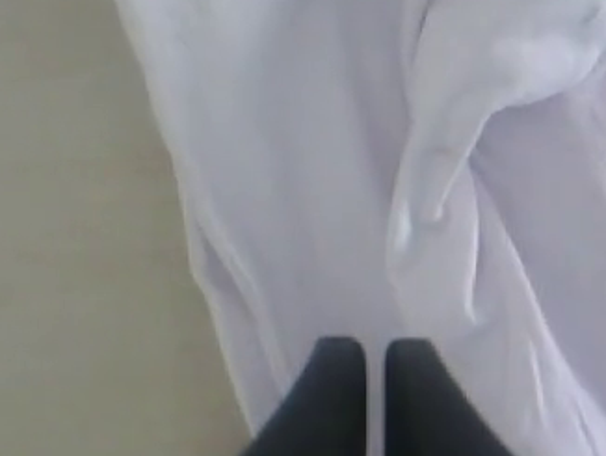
Is point (558, 188) less than 10 cm away from where the picture was taken?
1: No
2: Yes
1
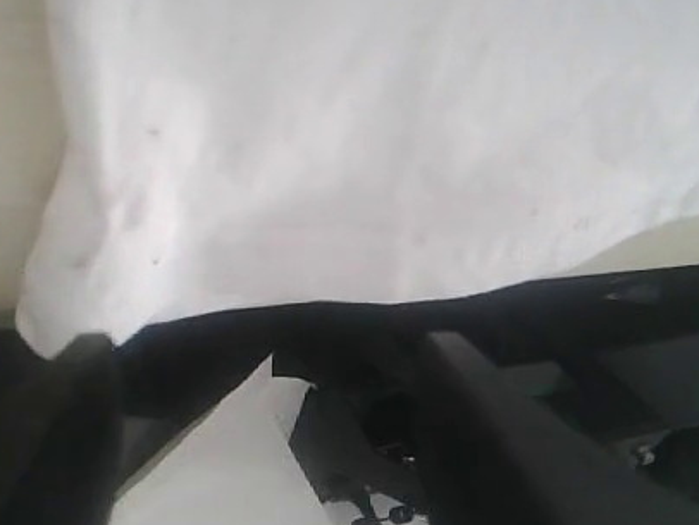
Is point (336, 128) less than 45 cm away from where the picture was taken?
1: Yes
2: No
1
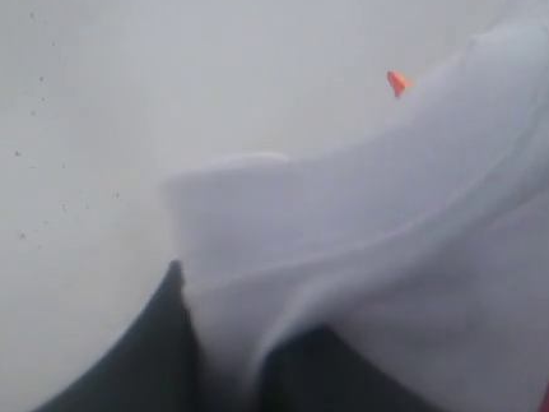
Is point (78, 9) less than 30 cm away from where the picture was taken?
1: Yes
2: No
2
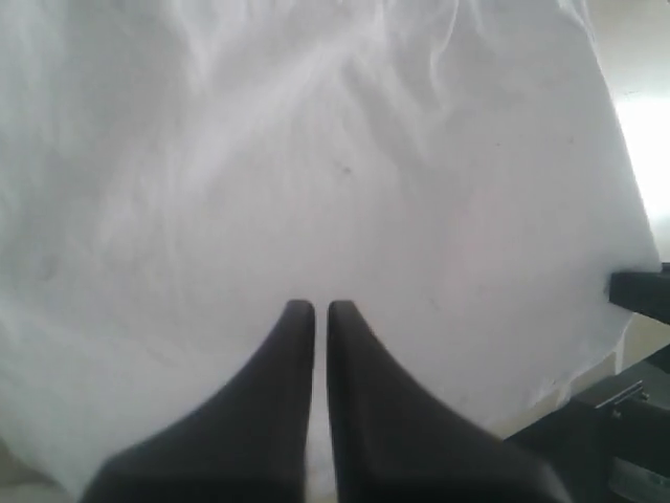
Is point (638, 73) less than 100 cm away from where the picture was taken?
1: No
2: Yes
2
